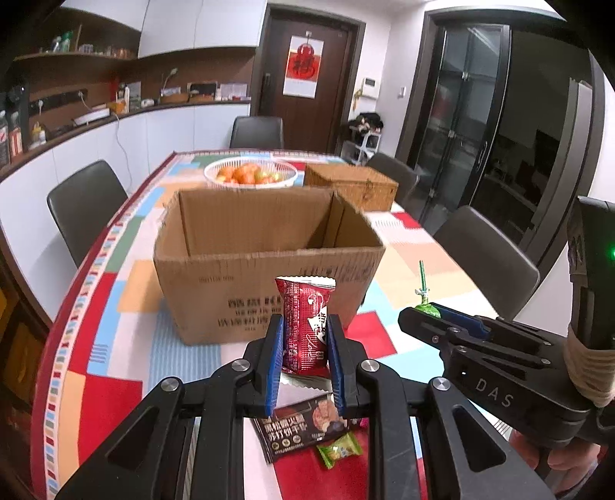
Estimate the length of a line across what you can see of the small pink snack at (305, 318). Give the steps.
Real size ~ 5.0 cm
Edges: (305, 276), (305, 374)
Size in pixels = 374 - 276 = 98 px
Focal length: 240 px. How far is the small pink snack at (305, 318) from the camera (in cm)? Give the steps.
Distance = focal length * real size / size in pixels = 240 * 5.0 / 98 = 12.2 cm
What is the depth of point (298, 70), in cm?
177.2
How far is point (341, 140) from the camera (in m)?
2.207
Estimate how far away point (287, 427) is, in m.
0.201
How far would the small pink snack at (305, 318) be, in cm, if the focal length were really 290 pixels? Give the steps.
Distance = focal length * real size / size in pixels = 290 * 5.0 / 98 = 14.8 cm
